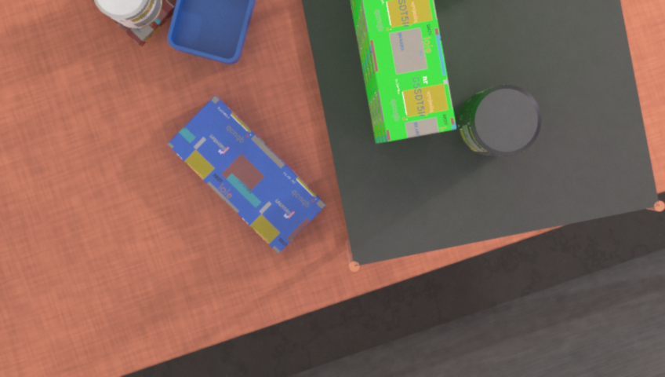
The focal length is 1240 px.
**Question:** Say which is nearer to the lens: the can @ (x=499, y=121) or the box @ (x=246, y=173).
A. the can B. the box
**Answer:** A.

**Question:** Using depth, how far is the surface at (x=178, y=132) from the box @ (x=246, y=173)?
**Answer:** 0.1 m

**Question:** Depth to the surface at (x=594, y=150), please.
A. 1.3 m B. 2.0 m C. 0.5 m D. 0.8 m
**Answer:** A.

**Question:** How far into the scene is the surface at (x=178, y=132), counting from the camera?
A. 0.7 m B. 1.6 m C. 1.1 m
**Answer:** B.

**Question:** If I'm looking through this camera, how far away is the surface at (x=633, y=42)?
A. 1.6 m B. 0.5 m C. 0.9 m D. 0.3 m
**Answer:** A.

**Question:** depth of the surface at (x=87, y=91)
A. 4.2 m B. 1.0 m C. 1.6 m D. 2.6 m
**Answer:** C.

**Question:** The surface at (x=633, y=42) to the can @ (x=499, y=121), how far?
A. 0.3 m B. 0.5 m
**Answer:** B.

